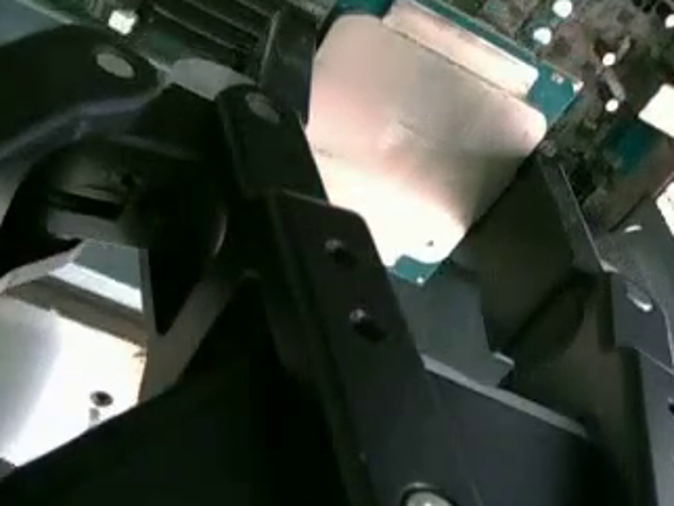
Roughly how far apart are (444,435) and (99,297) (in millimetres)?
174

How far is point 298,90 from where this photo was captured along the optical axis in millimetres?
124

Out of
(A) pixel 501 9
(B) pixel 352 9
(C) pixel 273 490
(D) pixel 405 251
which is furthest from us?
(A) pixel 501 9

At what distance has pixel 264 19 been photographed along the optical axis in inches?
13.12

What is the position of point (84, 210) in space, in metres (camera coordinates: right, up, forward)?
(-0.031, 0.005, 0.103)

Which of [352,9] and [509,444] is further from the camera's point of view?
[352,9]

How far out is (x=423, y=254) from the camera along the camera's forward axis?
0.160 metres

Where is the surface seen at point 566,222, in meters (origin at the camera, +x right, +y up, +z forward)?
(0.037, 0.005, 0.134)

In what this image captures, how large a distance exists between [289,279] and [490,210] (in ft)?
0.261

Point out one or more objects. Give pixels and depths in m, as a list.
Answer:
- cpu (423, 132): 0.143 m

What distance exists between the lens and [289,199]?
0.299ft

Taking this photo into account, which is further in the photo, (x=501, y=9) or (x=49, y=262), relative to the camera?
(x=501, y=9)

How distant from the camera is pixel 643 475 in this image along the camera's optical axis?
82 millimetres

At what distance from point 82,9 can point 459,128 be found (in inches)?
9.53

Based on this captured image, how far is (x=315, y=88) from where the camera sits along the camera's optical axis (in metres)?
0.138

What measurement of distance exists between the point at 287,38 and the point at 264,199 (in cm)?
5.3

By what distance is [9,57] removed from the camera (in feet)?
0.314

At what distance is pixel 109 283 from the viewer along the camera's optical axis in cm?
22.7
